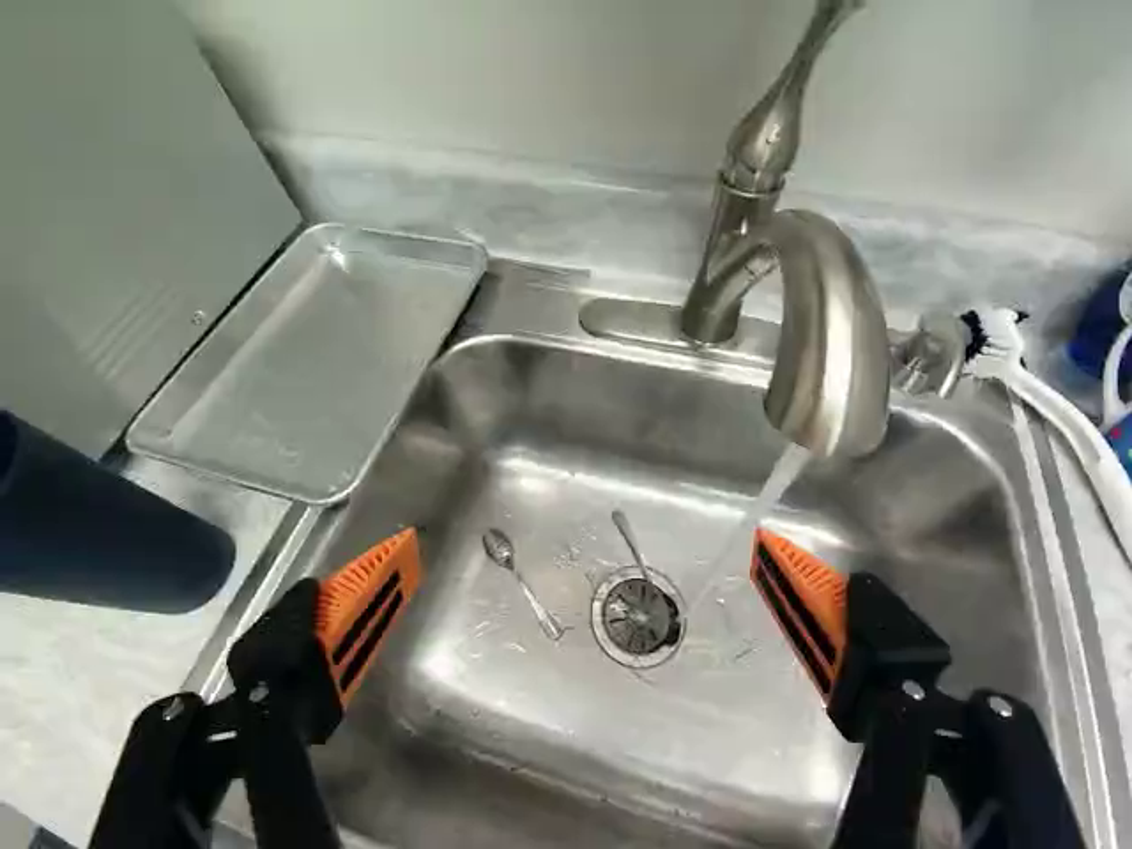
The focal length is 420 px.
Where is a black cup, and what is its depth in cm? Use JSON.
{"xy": [115, 535], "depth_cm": 24.6}
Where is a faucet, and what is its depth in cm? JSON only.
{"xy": [826, 397], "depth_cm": 17.8}
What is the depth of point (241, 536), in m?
0.346
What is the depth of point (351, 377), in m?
0.414
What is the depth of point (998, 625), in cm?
32.1
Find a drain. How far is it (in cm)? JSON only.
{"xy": [634, 614], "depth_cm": 51.1}
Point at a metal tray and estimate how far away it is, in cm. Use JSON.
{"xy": [292, 393], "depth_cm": 40.7}
